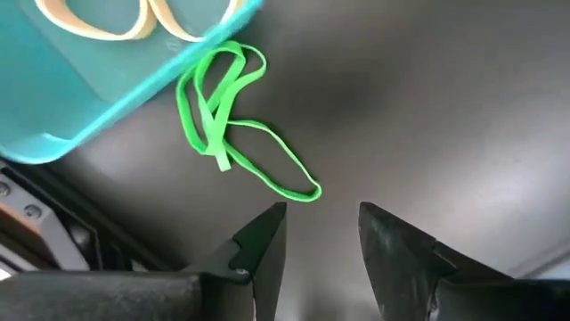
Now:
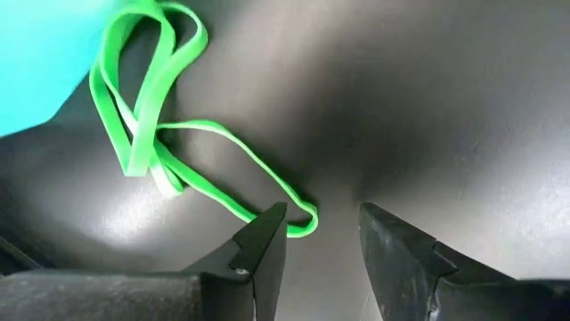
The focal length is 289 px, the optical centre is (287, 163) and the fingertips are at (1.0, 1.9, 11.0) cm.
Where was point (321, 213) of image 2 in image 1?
[324, 186]
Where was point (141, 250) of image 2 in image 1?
[195, 210]
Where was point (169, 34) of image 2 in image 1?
[241, 65]
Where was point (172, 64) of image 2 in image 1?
[237, 84]
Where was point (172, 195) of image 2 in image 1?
[225, 169]
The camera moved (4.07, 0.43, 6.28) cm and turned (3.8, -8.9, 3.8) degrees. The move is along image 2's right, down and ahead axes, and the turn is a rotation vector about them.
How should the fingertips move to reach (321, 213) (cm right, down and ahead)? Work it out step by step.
In image 1: (324, 186)
Lens distortion: small
Without the rotation = (324, 186) rotated by (-3.8, 8.9, -3.8) degrees = (374, 202)
Parallax in x = 374 - 321 = 53 px
Pixels from centre = 374 - 287 = 87 px
Depth = (focal length · move right - pixels from centre · move ahead) / parallax = (289 · 4.07 - 87 · 6.28) / 53 = (1176.23 - 546.36) / 53 = 629.87 / 53 = 11.9 cm
Right of the camera = (x - centre x) · depth / focal length = (321 - 287) · 11.9 / 289 = 1.4 cm
Down from the camera = (y - centre y) · depth / focal length = (213 - 163) · 11.9 / 289 = 2.1 cm
Offset = (right, down, depth) - fingertips = (1.4, 2.1, 11.9) - (1.0, 1.9, 11.0) = (0.4, 0.2, 0.9) cm
Between the fingers? maybe
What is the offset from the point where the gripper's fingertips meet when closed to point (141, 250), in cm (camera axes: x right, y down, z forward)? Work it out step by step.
In image 1: (195, 210)
Lens distortion: small
Without the rotation = (195, 210) rotated by (-3.8, 8.9, -3.8) degrees = (245, 232)
Parallax in x = 245 - 141 = 104 px
Pixels from centre = 245 - 287 = -42 px
Depth = (focal length · move right - pixels from centre · move ahead) / parallax = (289 · 4.07 - (-42) · 6.28) / 104 = (1176.23 - (-263.76)) / 104 = 1439.99 / 104 = 13.8 cm
Right of the camera = (x - centre x) · depth / focal length = (141 - 287) · 13.8 / 289 = -7.0 cm
Down from the camera = (y - centre y) · depth / focal length = (250 - 163) · 13.8 / 289 = 4.2 cm
Offset = (right, down, depth) - fingertips = (-7.0, 4.2, 13.8) - (1.0, 1.9, 11.0) = (-8.0, 2.3, 2.8) cm
Between the fingers? no
